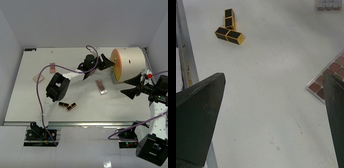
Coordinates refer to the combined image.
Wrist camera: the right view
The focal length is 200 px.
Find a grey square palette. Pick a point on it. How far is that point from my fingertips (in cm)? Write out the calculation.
Where the fingertips would meet: pixel (273, 78), depth ≈ 14.9 cm
Grey square palette: pixel (328, 1), depth ≈ 53.0 cm
Ahead = object depth - fingertip depth = 53.0 - 14.9 = 38.1 cm
Right of the fingertips ≈ 13.1 cm
Down from the fingertips ≈ -16.2 cm
Distance = √(ahead² + right² + down²) = √(38.1² + 13.1² + (-16.2)²) = 43.4 cm
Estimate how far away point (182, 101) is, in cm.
9.0
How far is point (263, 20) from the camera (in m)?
0.540
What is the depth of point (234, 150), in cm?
35.0
